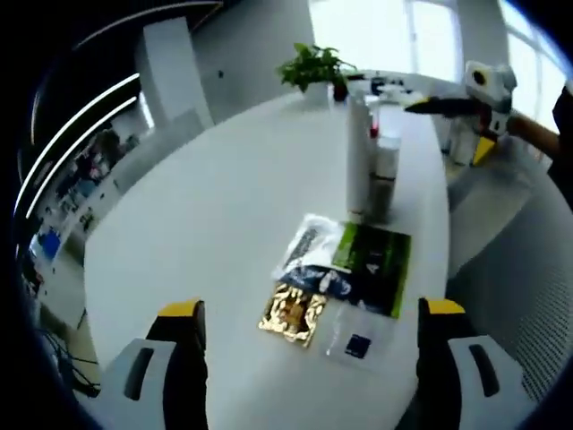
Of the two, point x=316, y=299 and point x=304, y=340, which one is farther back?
Point x=316, y=299 is deeper.

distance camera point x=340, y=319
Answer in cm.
18.3 centimeters.

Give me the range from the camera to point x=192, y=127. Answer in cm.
Depth: 148.2 centimeters.

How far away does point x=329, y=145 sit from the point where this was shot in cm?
The camera is 46.9 centimeters from point x=329, y=145.

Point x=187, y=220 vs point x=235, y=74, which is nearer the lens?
Point x=187, y=220 is closer.

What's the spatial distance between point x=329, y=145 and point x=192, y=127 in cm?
Best guess: 171.5 centimeters.

